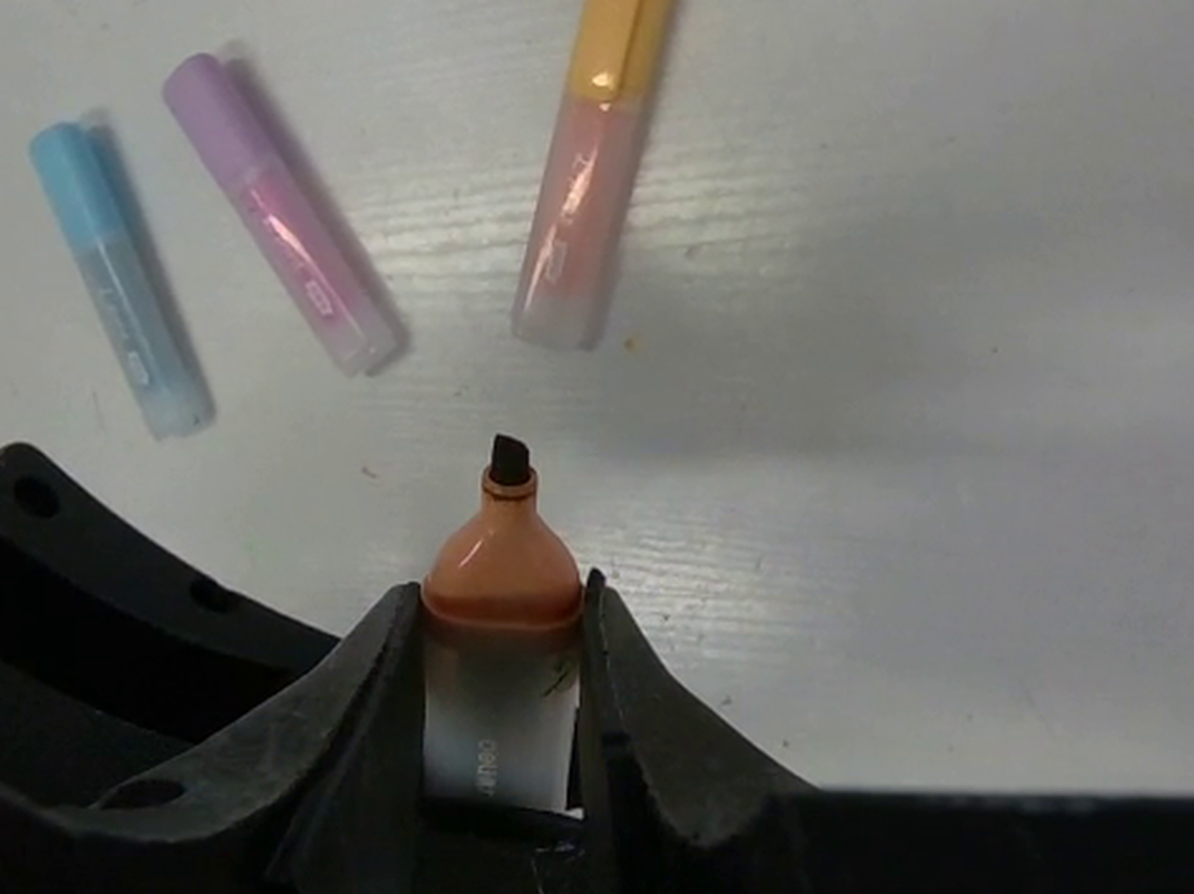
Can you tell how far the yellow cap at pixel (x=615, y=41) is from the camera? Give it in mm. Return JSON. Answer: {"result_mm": 275}
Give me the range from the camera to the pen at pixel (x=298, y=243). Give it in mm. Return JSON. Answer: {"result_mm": 328}
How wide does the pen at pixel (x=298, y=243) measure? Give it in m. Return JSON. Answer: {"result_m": 0.022}
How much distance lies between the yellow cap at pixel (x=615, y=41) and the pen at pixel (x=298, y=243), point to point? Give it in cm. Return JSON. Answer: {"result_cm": 12.3}
